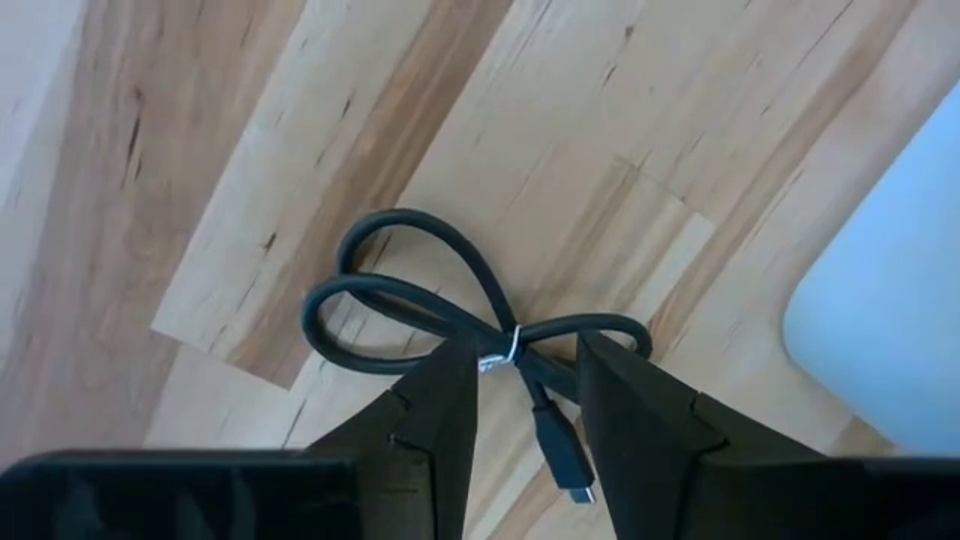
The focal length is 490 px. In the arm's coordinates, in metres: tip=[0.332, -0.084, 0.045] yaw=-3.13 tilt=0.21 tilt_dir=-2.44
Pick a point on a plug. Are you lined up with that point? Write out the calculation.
Plug: pixel (558, 440)
Where the gripper would land: (496, 310)
Offset right in the picture ≈ 0.020 m
Offset up in the picture ≈ -0.042 m
Picture right, in the arm's axes = (cos(yaw), sin(yaw)) = (cos(-3.13), sin(-3.13)) = (-1.000, -0.012)
Picture up, in the arm's axes = (-sin(yaw), cos(yaw)) = (0.012, -1.000)
Move = offset right · picture right + offset up · picture up = 0.020 · (-1.000, -0.012) + (-0.042) · (0.012, -1.000) = (-0.021, 0.042) m
Target = tip + move = (0.332, -0.084) + (-0.021, 0.042) = (0.311, -0.042) m
Distance to move = √((-0.021)² + 0.042²) = 0.047 m
Lined up (within 0.02 m)? 0.047 ≥ 0.02, so no
